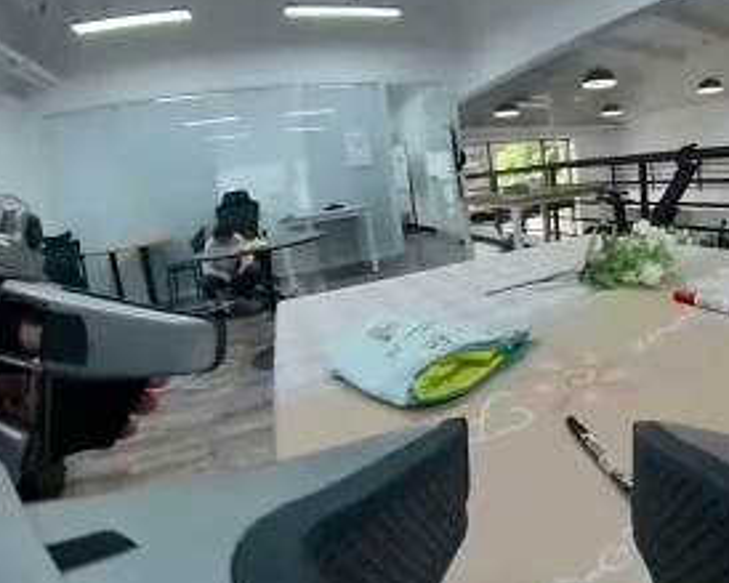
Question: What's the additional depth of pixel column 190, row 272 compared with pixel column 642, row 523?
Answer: Approximately 5.33 meters.

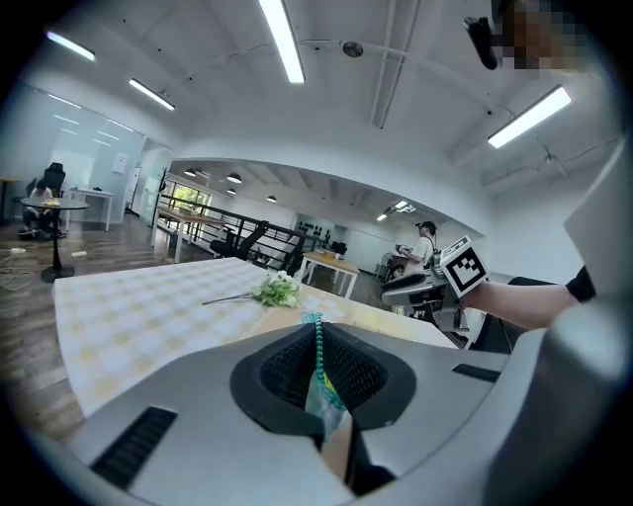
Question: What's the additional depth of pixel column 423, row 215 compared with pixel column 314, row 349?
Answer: Approximately 4.19 meters.

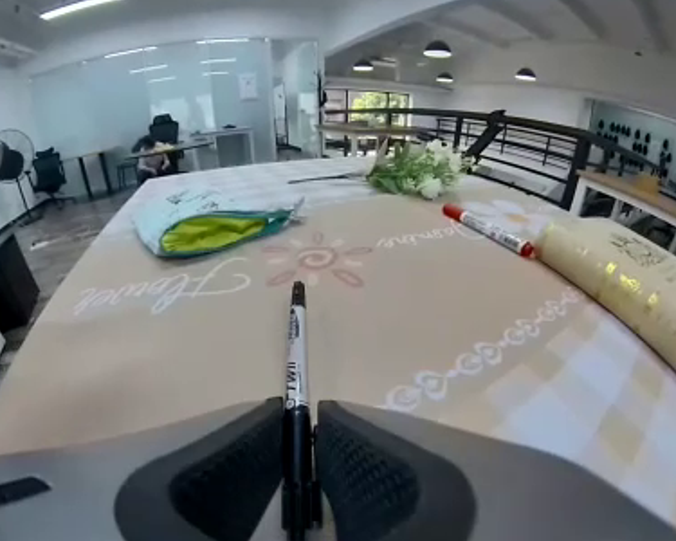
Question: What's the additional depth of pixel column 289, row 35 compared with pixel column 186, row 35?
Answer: Approximately 0.73 meters.

